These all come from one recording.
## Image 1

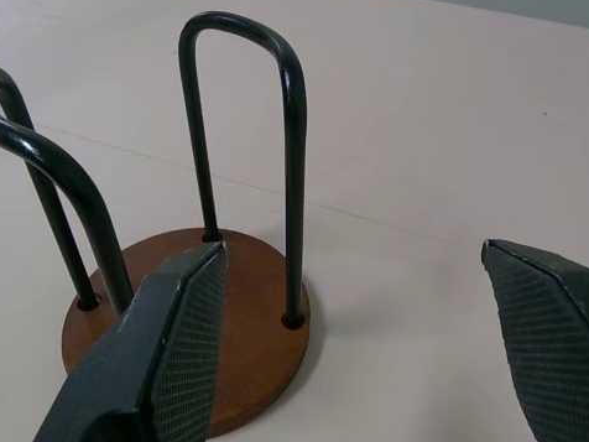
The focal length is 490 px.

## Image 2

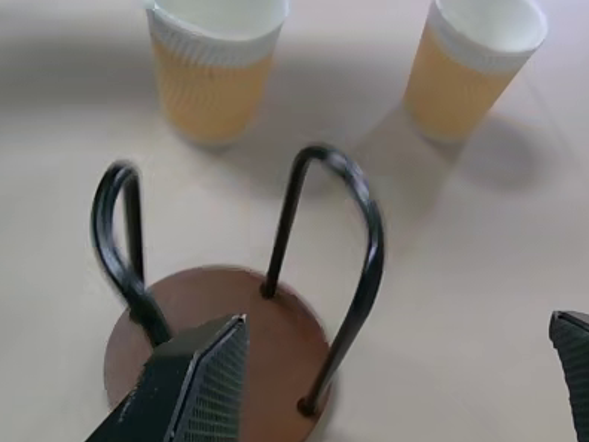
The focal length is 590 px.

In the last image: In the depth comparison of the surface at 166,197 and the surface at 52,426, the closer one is the surface at 52,426.
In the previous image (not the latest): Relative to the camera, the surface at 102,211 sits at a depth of 11.7 cm.
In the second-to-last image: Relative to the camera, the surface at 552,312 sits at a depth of 7.6 cm.
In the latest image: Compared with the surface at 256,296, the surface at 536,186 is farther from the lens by 10.2 cm.
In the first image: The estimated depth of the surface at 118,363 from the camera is 6.4 cm.
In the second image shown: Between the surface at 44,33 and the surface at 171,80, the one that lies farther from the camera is the surface at 44,33.
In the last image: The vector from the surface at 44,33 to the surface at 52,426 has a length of 25.0 cm.
